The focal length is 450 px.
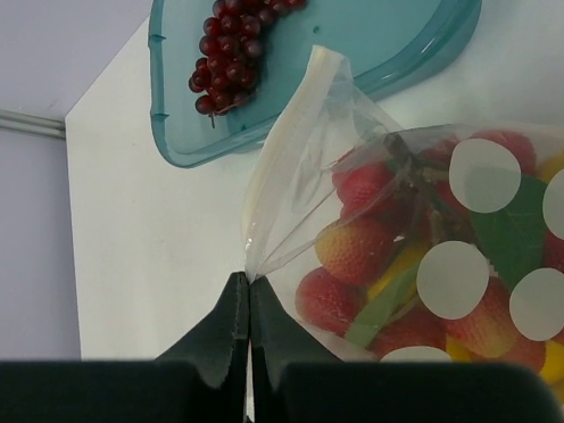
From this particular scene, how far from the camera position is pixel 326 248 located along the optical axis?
175 millimetres

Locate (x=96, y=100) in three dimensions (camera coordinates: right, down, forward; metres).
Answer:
(-0.347, -0.207, 0.814)

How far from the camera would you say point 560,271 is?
184 millimetres

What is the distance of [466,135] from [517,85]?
161mm

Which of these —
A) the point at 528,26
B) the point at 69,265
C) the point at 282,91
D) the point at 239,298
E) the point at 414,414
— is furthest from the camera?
the point at 69,265

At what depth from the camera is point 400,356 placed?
0.17 metres

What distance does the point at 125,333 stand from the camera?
26.68 inches

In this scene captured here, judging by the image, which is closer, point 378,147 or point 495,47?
point 378,147

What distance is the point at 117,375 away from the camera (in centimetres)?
3.3

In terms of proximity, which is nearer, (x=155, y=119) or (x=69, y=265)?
(x=155, y=119)

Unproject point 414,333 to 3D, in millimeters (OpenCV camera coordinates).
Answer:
(52, 48, 176)

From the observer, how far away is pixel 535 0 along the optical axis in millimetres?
320

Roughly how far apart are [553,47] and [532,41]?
14mm

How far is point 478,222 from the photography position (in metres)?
0.18

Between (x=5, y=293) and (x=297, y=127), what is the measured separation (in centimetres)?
80.8

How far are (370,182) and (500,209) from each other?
5.4cm

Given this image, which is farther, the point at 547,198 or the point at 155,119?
the point at 155,119

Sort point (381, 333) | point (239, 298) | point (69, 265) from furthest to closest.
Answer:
1. point (69, 265)
2. point (381, 333)
3. point (239, 298)

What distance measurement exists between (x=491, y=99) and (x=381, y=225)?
20.8 cm

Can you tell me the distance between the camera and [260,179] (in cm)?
15.4

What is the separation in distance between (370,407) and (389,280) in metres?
0.15

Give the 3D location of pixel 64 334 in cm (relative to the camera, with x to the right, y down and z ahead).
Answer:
(-41.8, 23.6, 81.8)

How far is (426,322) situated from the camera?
17.7cm
